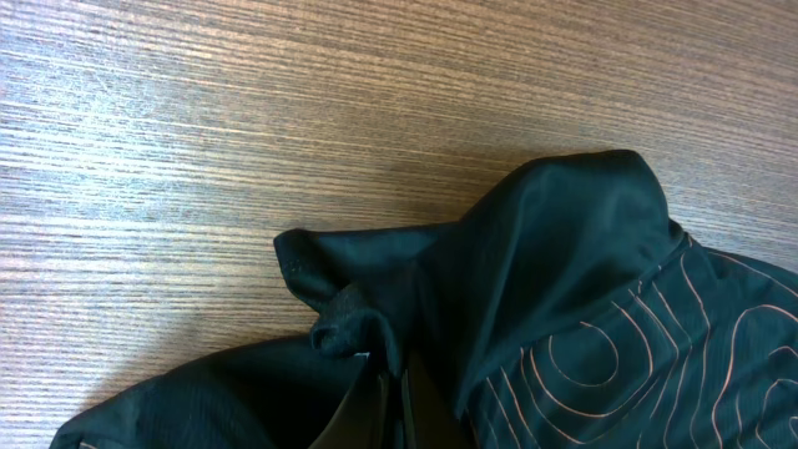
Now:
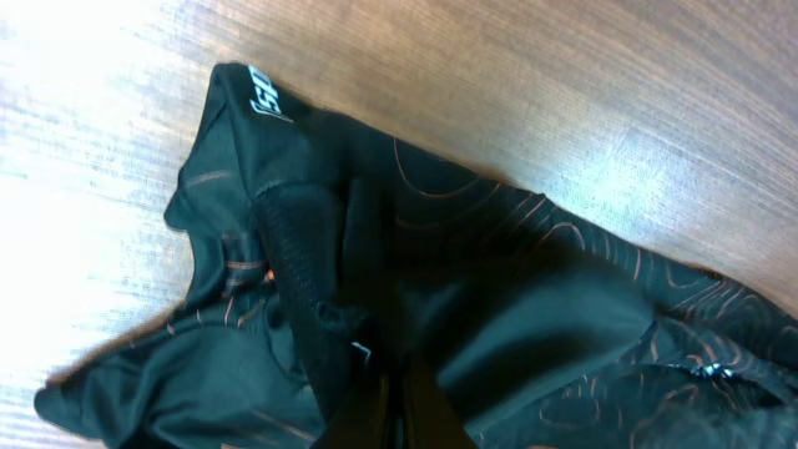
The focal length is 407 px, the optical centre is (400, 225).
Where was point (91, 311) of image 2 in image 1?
out of view
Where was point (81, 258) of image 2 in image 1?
out of view
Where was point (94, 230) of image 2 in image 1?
out of view
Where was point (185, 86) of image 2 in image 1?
out of view
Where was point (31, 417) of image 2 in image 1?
out of view
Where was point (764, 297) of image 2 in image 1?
out of view
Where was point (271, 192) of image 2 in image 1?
out of view
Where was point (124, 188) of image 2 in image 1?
out of view
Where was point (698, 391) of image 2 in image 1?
out of view
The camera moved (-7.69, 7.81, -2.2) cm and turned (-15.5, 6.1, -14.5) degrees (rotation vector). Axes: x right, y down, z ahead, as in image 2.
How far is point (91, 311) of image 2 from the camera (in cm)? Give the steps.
In image 1: out of view, so can't triangulate
Depth by eye ≈ 18.4 cm
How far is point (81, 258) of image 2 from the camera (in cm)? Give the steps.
In image 1: out of view, so can't triangulate
Depth by eye ≈ 17.4 cm
